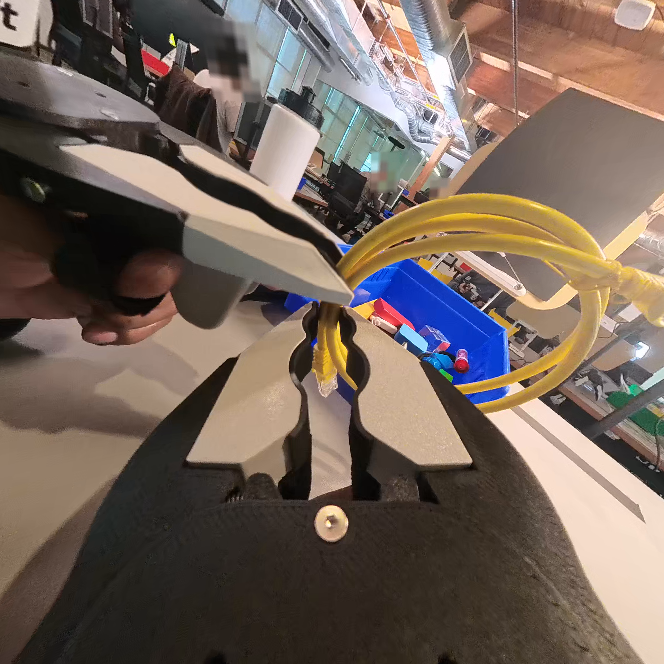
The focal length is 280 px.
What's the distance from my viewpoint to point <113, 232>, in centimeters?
9 cm

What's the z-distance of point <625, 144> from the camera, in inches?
21 in

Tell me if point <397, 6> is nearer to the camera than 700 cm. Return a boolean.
true

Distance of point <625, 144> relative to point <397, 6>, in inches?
225 in

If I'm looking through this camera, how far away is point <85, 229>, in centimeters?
10 cm

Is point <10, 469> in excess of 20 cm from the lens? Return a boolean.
false

